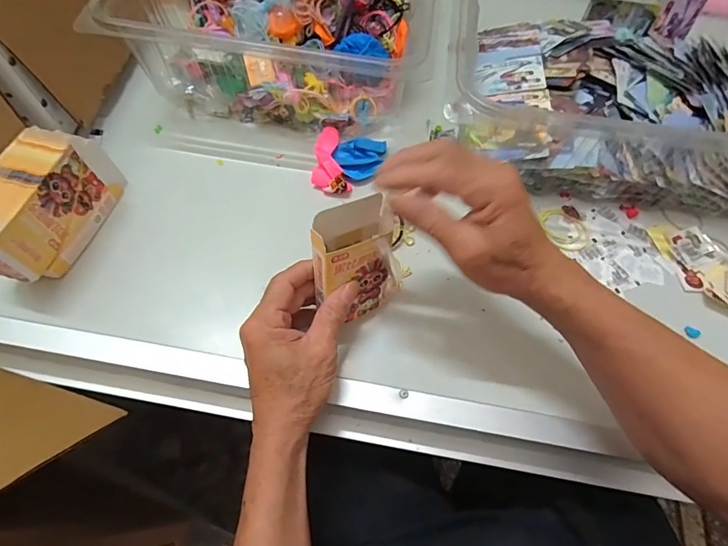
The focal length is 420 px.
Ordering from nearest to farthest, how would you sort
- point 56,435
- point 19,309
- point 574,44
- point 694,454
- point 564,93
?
point 694,454
point 56,435
point 19,309
point 564,93
point 574,44

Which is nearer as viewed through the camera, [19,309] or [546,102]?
[19,309]

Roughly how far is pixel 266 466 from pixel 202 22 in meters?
0.507

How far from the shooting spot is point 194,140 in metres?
0.513

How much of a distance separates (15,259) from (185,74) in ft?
0.920

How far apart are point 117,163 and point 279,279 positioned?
0.961 feet

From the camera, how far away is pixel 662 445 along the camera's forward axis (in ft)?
0.933

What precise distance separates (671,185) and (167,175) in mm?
562

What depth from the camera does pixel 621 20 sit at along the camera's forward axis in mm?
574

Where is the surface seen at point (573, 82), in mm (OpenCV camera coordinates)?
(249, -225, 491)

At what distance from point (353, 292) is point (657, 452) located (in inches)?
9.77

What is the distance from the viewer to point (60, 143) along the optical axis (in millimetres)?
388

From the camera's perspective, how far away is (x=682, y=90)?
0.508m

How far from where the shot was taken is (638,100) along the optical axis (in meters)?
0.494

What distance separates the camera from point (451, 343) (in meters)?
0.418

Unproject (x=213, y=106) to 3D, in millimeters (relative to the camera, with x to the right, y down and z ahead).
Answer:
(-190, -209, 525)

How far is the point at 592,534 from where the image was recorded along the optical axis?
40.4cm

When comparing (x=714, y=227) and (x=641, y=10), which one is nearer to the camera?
(x=714, y=227)

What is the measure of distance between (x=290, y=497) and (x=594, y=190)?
43.6cm

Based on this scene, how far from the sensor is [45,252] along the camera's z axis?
393mm

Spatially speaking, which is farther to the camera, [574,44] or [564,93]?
[574,44]

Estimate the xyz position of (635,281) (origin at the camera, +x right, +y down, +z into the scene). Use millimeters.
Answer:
(288, 9, 439)

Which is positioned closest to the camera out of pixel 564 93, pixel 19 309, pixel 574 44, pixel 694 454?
pixel 694 454
